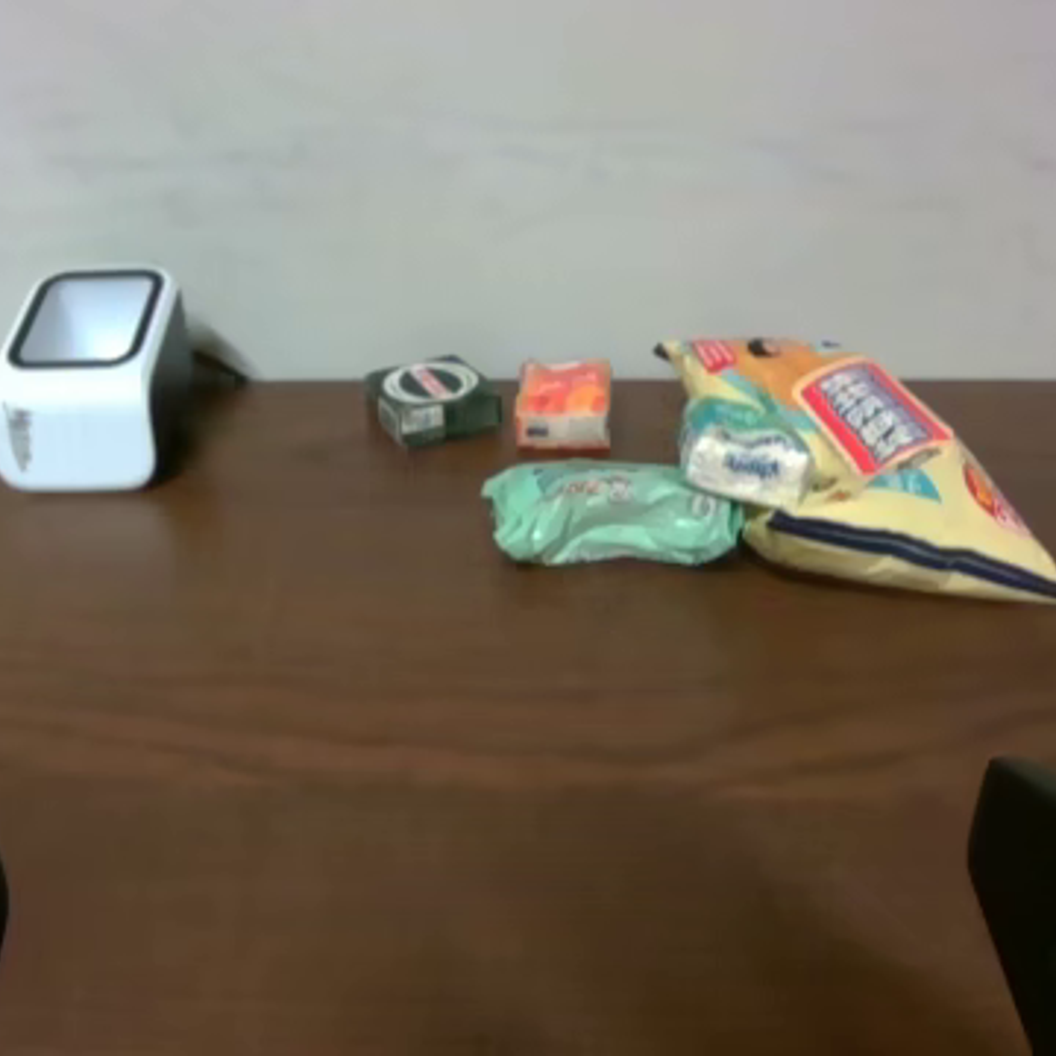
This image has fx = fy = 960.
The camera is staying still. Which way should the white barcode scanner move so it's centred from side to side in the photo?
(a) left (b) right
(b)
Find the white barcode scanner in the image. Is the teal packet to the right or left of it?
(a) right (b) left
(a)
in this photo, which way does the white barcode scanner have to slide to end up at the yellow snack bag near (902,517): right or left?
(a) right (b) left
(a)
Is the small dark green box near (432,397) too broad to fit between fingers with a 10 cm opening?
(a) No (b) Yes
(a)
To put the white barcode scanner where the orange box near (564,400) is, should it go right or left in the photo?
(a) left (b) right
(b)
